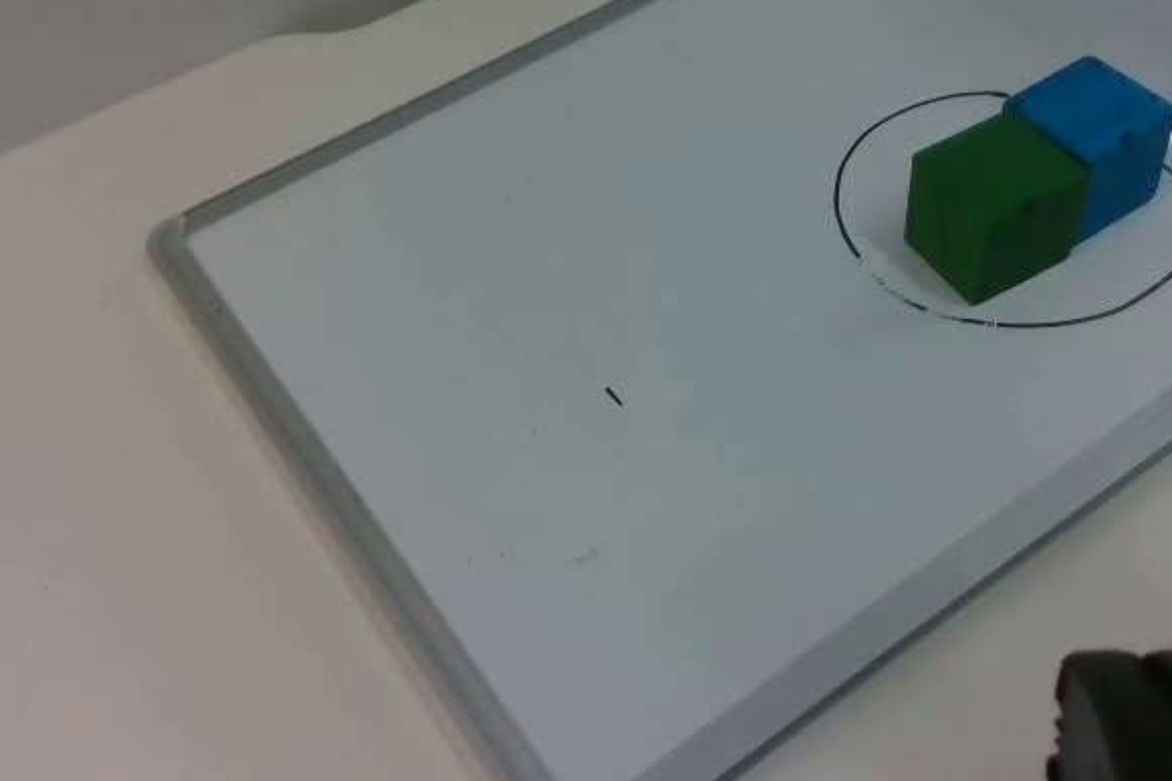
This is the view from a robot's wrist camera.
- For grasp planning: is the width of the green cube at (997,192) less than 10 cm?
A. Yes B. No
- A
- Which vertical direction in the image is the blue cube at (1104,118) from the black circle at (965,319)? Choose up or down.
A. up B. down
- A
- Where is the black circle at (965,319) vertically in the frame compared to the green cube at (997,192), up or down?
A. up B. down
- B
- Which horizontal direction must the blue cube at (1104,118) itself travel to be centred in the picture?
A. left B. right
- A
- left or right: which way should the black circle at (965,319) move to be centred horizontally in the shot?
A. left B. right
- A
